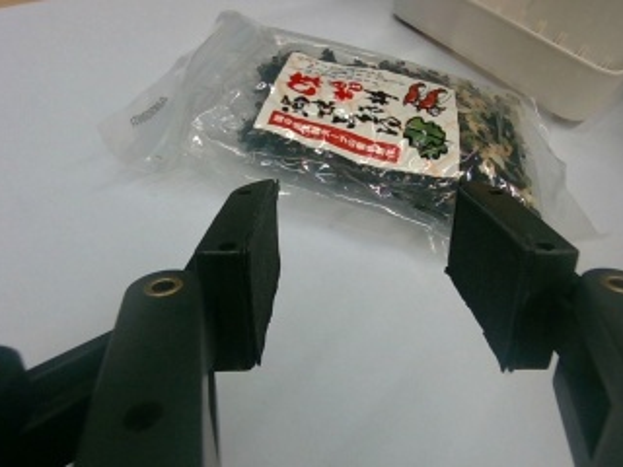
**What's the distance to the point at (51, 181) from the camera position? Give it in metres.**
0.227 m

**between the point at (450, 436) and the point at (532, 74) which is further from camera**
the point at (532, 74)

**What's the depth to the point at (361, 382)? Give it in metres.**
0.182 m

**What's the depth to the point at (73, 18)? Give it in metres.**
0.325 m

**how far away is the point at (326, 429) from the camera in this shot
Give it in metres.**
0.168 m

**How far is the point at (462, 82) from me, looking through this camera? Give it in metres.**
0.319 m

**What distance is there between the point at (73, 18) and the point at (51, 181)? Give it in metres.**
0.171 m

